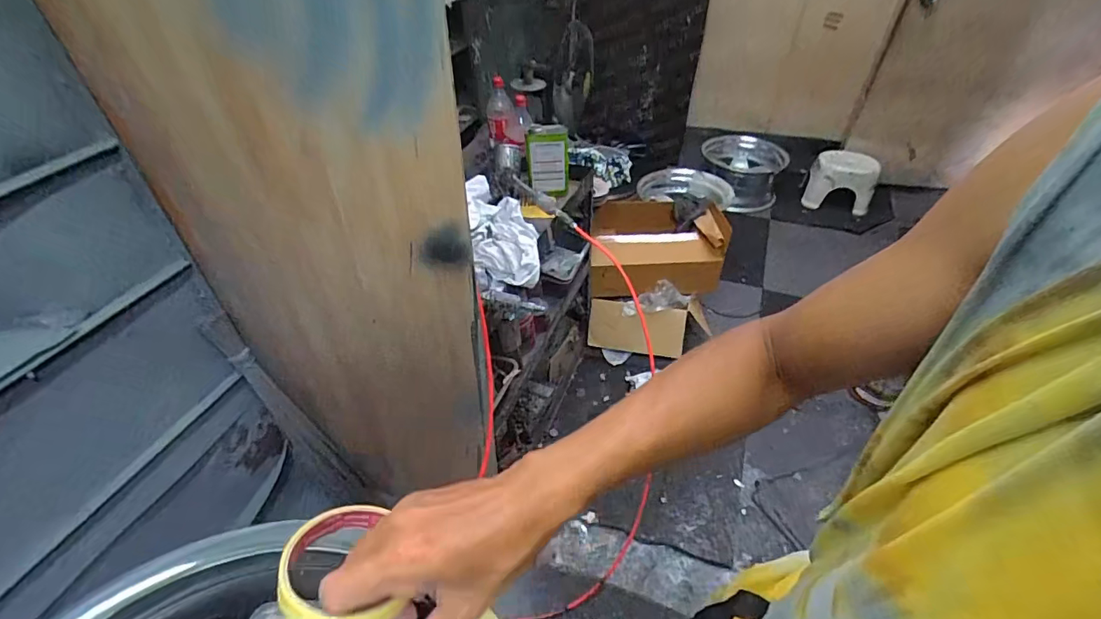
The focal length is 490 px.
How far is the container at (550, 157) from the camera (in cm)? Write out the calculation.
Endpoints: (547, 125), (548, 195)
Actual size ≈ 19.1 cm
Size in the image = sqrt((548 - 547)^2 + (195 - 125)^2) = 70 px
Depth = focal length * actual size / size in the image = 490 * 19.1 / 70 = 133.7 cm
